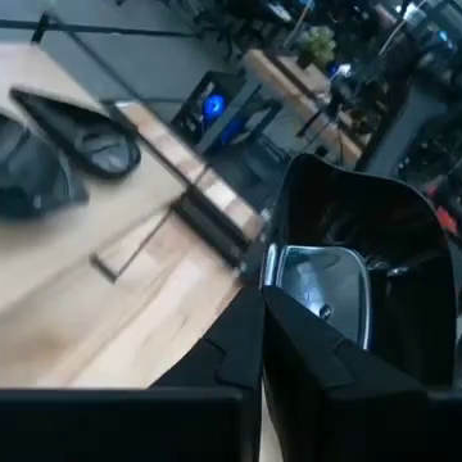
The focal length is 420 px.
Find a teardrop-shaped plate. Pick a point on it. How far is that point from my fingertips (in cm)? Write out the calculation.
Where the fingertips would meet: pixel (263, 307), depth ≈ 11.0 cm
Teardrop-shaped plate: pixel (98, 143), depth ≈ 30.9 cm
Ahead = object depth - fingertip depth = 30.9 - 11.0 = 19.9 cm
Right of the fingertips ≈ -10.4 cm
Down from the fingertips ≈ -8.8 cm
Total distance = √(ahead² + right² + down²) = √(19.9² + (-10.4)² + (-8.8)²) = 24.1 cm
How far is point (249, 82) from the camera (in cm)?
182.3
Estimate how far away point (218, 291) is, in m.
0.567
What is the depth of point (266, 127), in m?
2.934
